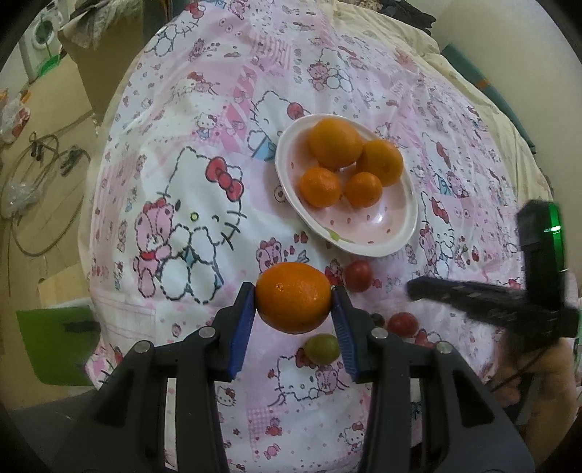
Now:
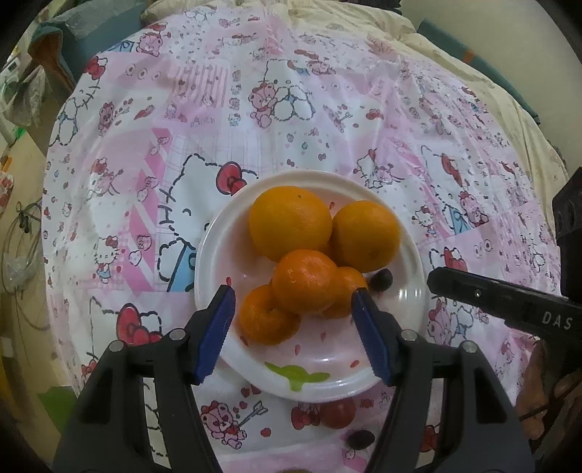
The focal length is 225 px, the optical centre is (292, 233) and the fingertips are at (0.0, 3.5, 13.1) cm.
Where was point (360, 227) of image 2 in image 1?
[380, 152]
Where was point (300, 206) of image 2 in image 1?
[345, 132]
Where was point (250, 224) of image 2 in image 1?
[309, 137]
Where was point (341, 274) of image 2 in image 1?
[366, 175]
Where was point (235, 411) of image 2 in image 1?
[285, 254]
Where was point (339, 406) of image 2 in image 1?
[359, 268]
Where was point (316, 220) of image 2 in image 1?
[354, 142]
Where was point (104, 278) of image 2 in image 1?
[202, 136]
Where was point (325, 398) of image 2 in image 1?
[353, 252]
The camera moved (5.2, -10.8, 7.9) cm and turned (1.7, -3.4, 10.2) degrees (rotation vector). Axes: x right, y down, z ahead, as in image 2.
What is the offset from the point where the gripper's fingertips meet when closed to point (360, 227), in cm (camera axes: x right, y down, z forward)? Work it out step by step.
Same point in image 1: (380, 152)
Lens distortion: too large to triangulate
Depth by eye ≈ 16.3 cm
Right of the camera ≈ 5.1 cm
Down from the camera ≈ -0.5 cm
From the fingertips = (right, down, depth) - fingertips = (5.1, -0.5, 16.3) - (0.0, 3.5, 13.1) = (5.1, -4.0, 3.2) cm
If I closed now, would that point be between the fingertips? no
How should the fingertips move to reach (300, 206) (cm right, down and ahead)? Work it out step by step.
Same point in image 1: (345, 132)
Lens distortion: too large to triangulate
Depth by eye ≈ 16.0 cm
Right of the camera = (x - centre x) * depth / focal length = (300 - 292) * 16.0 / 225 = 0.6 cm
Down from the camera = (y - centre y) * depth / focal length = (206 - 233) * 16.0 / 225 = -1.9 cm
From the fingertips = (right, down, depth) - fingertips = (0.6, -1.9, 16.0) - (0.0, 3.5, 13.1) = (0.6, -5.4, 2.9) cm
If I closed now, would that point be between the fingertips? no
